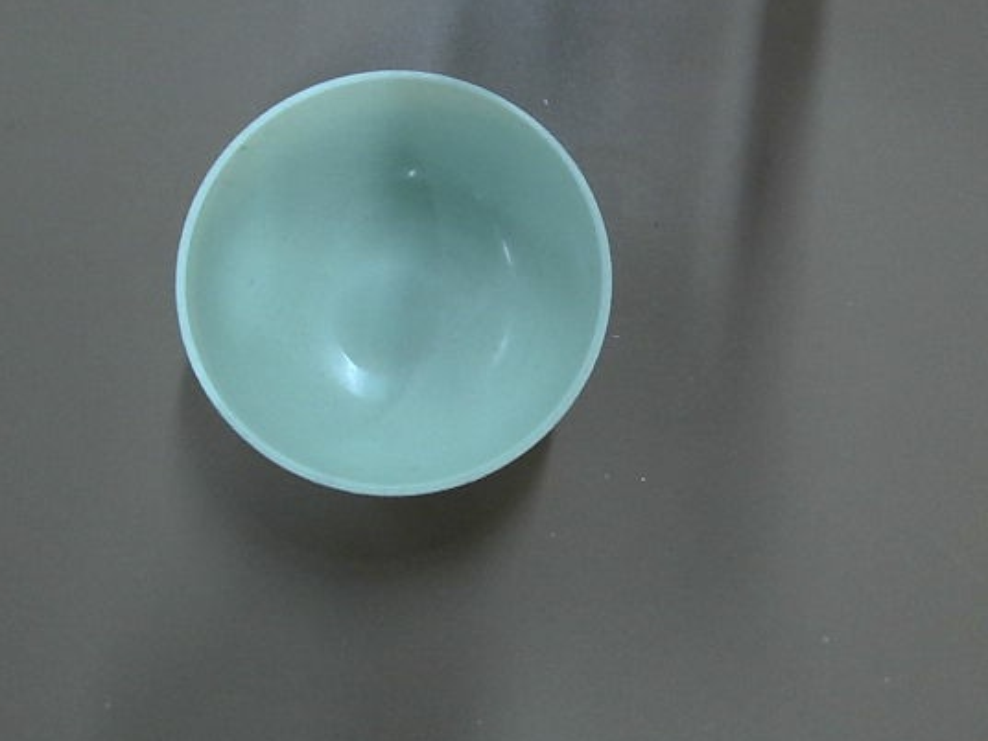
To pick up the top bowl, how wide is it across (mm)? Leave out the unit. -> 134
